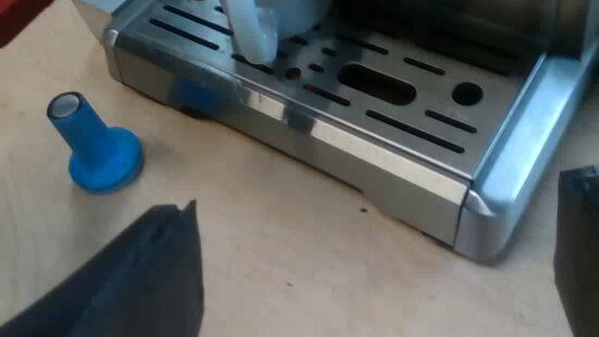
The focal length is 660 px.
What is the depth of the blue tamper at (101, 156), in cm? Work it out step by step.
Actual span: about 7.4 cm
Endpoints: (46, 115), (132, 179)
Apparent span = sqrt((132 - 46)^2 + (179 - 115)^2) = 107 px
Distance from the camera = focal length * actual span / apparent span = 660 * 7.4 / 107 = 45.6 cm
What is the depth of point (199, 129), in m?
0.491
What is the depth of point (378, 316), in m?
0.384
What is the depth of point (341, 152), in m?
0.402
